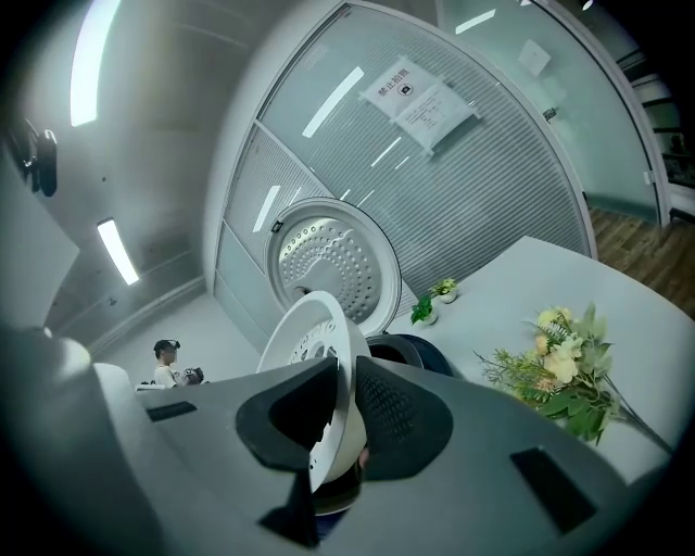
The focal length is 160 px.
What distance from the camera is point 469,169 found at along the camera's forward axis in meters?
0.52

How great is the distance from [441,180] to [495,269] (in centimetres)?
43.5

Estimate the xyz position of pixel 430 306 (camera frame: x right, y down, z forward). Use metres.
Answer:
(0.282, 0.102, 0.509)

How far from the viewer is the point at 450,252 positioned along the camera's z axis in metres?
0.73

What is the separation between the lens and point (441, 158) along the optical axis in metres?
0.55

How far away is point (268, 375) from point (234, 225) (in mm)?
1745

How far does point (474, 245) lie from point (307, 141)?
3.322 feet

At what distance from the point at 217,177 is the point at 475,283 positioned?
2014mm

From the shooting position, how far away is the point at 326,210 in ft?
0.74

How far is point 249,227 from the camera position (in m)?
1.29

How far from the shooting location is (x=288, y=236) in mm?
277

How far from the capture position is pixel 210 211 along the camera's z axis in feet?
4.76

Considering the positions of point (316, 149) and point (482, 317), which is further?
point (316, 149)

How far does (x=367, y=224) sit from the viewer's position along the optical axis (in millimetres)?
216

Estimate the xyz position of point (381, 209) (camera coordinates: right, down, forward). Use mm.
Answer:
(179, -336, 778)

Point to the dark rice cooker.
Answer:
[418,353]

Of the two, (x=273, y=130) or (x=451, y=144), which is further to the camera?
(x=273, y=130)
